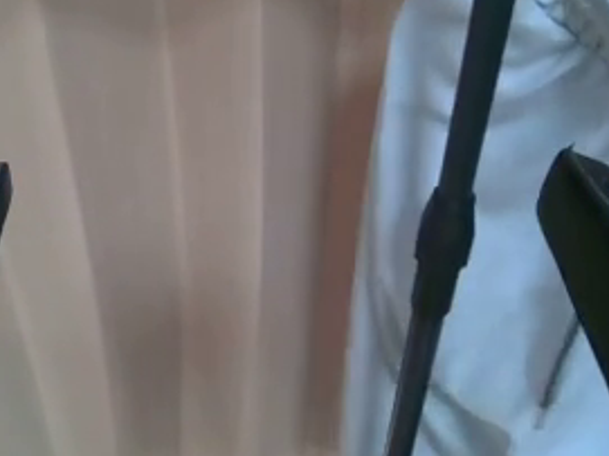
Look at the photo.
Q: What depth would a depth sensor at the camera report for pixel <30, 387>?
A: 80 cm
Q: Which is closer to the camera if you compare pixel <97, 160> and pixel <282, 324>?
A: Pixel <97, 160>
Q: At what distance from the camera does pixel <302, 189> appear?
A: 67 cm
